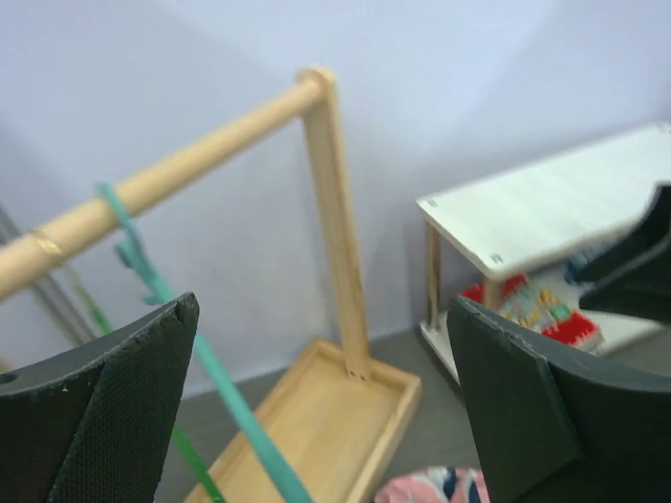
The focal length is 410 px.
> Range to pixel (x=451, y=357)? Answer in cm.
75.3 centimeters.
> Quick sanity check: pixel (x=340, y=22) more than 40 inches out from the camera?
Nope.
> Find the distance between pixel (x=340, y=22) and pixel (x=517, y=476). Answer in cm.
It comes to 58.1 centimeters.
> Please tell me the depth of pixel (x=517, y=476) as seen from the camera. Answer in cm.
It's roughly 9.8 centimeters from the lens.
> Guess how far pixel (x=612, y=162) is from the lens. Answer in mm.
It's about 656 millimeters away.
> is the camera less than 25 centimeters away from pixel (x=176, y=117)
Nope.
